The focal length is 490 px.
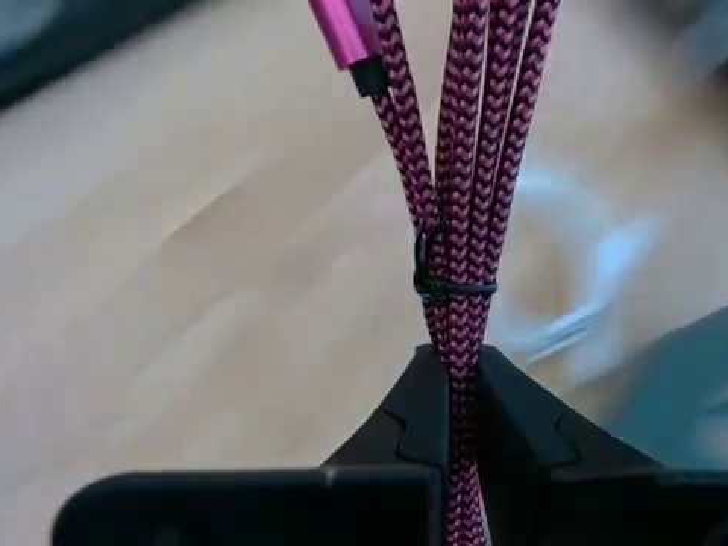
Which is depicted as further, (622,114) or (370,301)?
(622,114)

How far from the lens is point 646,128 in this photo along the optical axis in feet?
1.372

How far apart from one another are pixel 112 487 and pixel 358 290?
27.8 centimetres

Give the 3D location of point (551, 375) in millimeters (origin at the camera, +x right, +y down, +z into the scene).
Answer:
(129, 71, 328)

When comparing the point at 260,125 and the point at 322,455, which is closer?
the point at 322,455

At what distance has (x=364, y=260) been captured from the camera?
0.321 m

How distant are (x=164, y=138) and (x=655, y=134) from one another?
40.2 cm

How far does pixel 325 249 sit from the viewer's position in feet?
1.041

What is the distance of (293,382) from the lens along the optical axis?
290 mm

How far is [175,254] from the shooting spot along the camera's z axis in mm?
295

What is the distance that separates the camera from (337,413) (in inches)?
11.42

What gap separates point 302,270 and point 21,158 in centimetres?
16.6

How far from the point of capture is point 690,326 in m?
0.366

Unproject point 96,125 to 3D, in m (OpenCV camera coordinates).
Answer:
(-0.158, -0.088, 0.306)

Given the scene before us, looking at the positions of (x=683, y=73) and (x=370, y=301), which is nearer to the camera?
(x=370, y=301)

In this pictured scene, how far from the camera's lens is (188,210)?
0.304 metres

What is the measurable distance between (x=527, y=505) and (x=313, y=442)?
0.772 ft

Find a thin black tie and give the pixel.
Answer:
[449,285]
